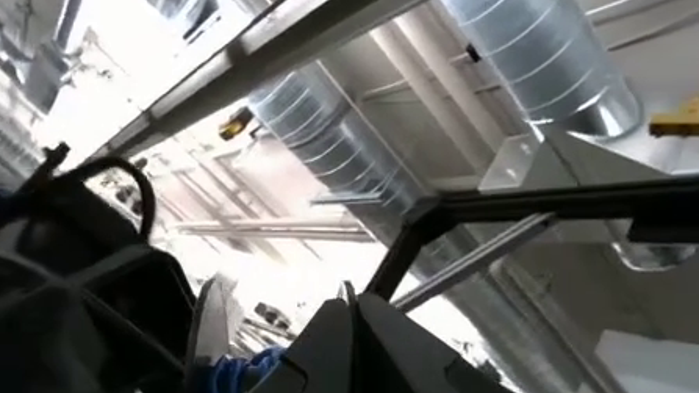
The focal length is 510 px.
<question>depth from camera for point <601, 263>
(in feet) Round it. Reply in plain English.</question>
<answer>It's roughly 10 ft from the lens.</answer>
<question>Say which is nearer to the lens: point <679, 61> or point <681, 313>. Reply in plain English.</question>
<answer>point <679, 61></answer>
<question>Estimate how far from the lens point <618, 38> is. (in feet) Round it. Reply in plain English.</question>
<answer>Maybe 6 ft.</answer>
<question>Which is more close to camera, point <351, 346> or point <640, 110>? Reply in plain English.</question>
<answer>Point <351, 346> sits closer.</answer>
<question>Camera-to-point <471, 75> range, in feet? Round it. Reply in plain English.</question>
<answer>Point <471, 75> sits about 8 ft away.</answer>
